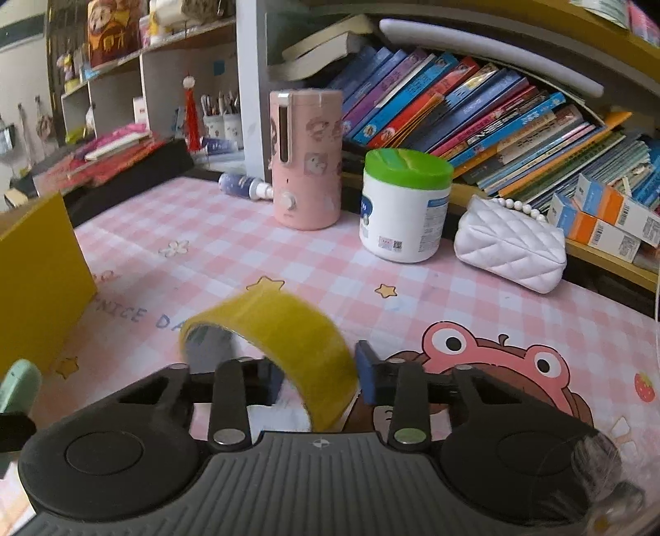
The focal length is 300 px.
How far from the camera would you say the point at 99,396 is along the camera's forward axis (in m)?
0.175

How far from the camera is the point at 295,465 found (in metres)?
0.048

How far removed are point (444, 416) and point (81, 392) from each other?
0.264 metres

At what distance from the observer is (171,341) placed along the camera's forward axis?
0.740 feet

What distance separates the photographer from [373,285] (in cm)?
28.4

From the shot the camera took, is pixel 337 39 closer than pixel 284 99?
No

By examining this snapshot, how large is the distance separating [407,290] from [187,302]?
20.4 centimetres

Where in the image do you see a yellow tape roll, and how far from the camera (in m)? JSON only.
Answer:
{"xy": [289, 326], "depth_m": 0.127}

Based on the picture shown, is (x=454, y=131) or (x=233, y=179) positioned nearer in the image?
(x=454, y=131)

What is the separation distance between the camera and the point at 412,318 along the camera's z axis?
0.248 metres

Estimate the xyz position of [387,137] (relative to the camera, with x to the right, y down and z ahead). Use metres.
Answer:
(0.100, -0.200, 0.414)

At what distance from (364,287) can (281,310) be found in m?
0.157

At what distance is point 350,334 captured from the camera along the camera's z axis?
0.236 m

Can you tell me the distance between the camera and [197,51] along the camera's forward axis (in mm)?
638

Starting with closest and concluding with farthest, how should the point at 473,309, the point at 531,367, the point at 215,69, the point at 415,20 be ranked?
the point at 531,367 < the point at 473,309 < the point at 415,20 < the point at 215,69

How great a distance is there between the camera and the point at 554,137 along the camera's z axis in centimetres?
28.6

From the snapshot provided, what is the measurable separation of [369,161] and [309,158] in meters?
0.067

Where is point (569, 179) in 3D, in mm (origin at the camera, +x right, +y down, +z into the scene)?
(335, -125, 294)
